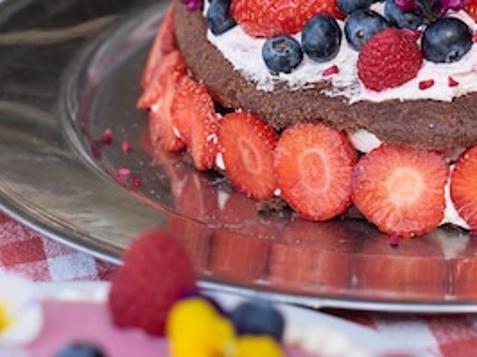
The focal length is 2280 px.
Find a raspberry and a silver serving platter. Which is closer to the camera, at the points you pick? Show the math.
Raspberry: pixel (149, 282), depth ≈ 67.6 cm
Silver serving platter: pixel (121, 185), depth ≈ 81.4 cm
Depths: 67.6 < 81.4
Closer: raspberry
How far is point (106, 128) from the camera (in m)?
0.88
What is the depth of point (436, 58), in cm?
80.1
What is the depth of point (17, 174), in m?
0.81
